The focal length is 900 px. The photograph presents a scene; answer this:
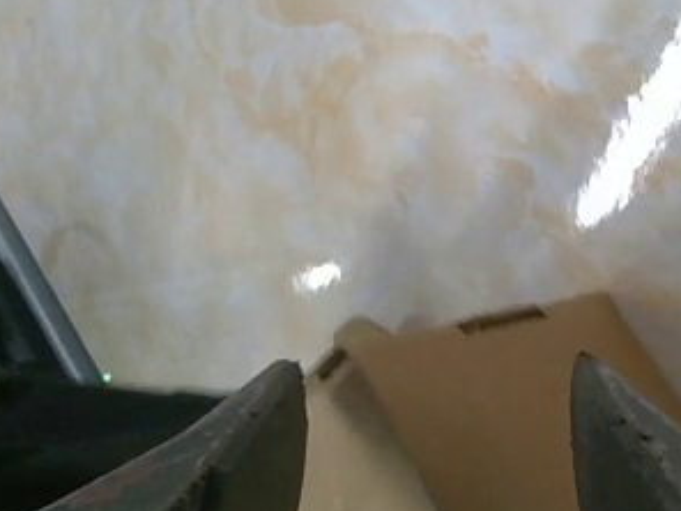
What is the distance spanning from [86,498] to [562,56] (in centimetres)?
16.3

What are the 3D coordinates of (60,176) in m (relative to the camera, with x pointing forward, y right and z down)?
(0.460, -0.135, -0.039)

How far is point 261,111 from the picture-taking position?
319mm

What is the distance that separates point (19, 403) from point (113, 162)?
225 millimetres

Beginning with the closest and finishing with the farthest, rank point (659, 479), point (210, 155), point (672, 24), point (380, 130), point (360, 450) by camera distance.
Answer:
point (659, 479) < point (360, 450) < point (672, 24) < point (380, 130) < point (210, 155)

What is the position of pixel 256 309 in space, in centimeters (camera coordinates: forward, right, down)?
(34.2, -3.0, 2.0)

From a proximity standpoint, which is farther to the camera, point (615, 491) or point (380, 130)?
point (380, 130)

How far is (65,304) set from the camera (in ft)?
1.581

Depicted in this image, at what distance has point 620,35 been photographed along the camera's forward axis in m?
0.202

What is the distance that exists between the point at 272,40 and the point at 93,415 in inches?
5.98

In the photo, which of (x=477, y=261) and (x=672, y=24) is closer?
(x=672, y=24)

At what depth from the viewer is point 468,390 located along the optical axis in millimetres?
162

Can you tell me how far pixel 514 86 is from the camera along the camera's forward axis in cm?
22.9

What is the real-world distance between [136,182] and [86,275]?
0.077 meters

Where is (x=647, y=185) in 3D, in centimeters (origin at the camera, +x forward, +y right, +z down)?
(20.2, 7.1, -1.6)

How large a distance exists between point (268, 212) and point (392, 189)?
0.067 m

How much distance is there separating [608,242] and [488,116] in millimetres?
49

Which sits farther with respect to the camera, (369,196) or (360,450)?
(369,196)

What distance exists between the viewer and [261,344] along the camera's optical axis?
1.125 feet

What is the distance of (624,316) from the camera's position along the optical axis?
0.213 m

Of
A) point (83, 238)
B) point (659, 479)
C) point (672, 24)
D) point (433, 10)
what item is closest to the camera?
point (659, 479)

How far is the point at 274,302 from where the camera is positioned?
1.088 feet

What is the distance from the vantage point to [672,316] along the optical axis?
0.202m
